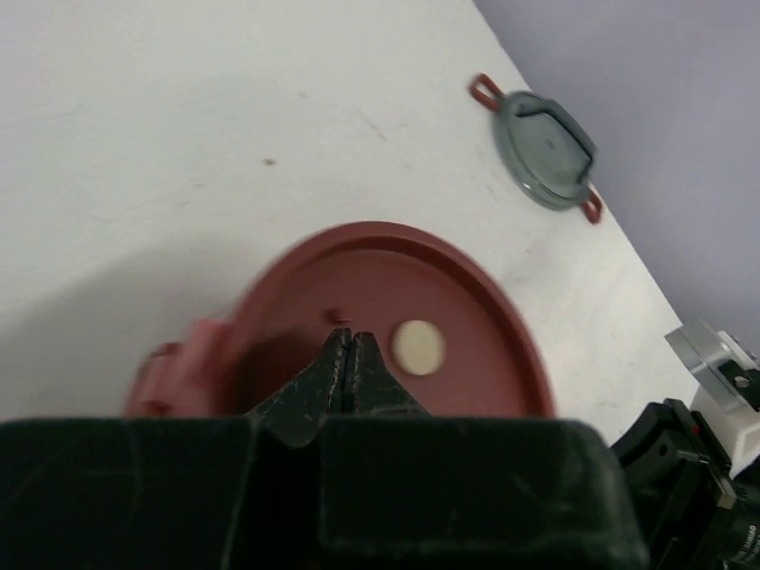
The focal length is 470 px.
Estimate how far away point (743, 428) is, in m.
0.246
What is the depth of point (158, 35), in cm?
30.6
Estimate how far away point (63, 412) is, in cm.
21.7
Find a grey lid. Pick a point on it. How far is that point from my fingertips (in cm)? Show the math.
Where the fingertips would meet: pixel (354, 342), depth ≈ 14.9 cm
Grey lid: pixel (548, 151), depth ≈ 50.4 cm
Ahead = object depth − fingertip depth = 50.4 − 14.9 = 35.5 cm
Right of the fingertips ≈ 19.7 cm
Down from the fingertips ≈ -16.7 cm
Straight-line distance = √(ahead² + right² + down²) = √(35.5² + 19.7² + (-16.7)²) = 43.9 cm
